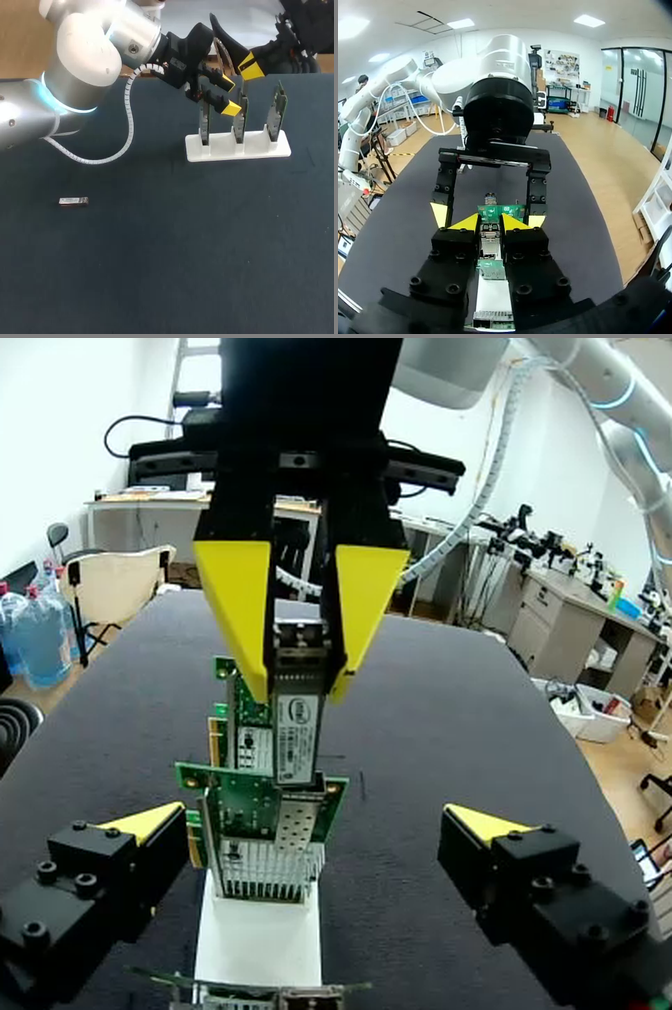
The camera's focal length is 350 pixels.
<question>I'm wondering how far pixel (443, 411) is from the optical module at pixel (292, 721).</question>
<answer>Approx. 313.3 centimeters</answer>
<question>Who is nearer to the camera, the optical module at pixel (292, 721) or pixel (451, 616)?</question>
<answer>The optical module at pixel (292, 721)</answer>
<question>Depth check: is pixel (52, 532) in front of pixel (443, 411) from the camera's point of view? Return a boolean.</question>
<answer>True</answer>
